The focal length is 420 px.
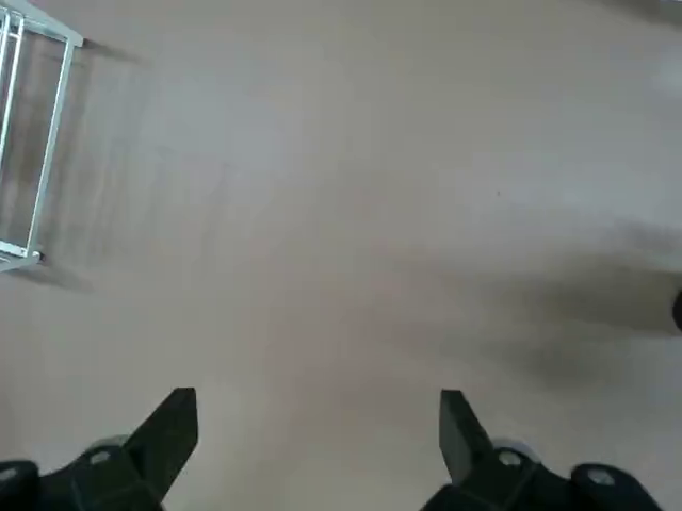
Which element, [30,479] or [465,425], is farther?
[465,425]

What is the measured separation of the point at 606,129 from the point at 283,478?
69.4 centimetres

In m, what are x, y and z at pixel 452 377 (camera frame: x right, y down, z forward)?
(0.163, 0.173, 0.614)

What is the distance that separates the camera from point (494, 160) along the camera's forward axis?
1.878 ft

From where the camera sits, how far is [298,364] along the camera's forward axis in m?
0.608

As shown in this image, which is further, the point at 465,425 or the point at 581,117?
the point at 581,117

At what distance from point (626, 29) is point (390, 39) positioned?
31.7 centimetres

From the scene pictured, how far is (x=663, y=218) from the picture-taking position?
23.04 inches

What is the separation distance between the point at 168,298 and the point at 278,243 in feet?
0.586

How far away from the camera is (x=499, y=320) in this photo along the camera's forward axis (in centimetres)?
60.3

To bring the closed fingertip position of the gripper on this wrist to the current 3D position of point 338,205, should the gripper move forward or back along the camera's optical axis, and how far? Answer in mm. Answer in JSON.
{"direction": "forward", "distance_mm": 422}

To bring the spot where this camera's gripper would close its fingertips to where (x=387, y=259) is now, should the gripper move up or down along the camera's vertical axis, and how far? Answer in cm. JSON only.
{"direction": "up", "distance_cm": 5.4}

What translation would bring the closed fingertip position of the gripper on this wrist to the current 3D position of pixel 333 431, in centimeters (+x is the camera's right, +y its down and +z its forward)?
(-0.7, 20.7, 46.7)

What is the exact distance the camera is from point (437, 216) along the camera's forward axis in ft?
1.910

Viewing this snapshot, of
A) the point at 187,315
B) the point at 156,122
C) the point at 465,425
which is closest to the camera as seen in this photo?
the point at 465,425

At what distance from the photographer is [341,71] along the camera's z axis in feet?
1.817

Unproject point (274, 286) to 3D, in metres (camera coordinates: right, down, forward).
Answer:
(-0.098, 0.036, 0.592)

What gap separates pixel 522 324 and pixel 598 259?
0.142 metres

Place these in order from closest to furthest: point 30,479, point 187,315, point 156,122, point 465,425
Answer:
point 30,479 < point 465,425 < point 156,122 < point 187,315

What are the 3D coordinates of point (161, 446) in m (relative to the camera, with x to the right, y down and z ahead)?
(-0.051, 0.052, 0.115)

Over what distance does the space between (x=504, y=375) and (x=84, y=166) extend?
67.1 centimetres

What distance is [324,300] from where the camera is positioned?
0.596 metres

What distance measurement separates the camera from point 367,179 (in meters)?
0.574

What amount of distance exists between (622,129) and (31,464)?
2.295ft

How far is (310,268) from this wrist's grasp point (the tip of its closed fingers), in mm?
437

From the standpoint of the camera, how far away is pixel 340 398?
616 millimetres

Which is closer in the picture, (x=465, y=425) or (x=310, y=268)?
(x=465, y=425)
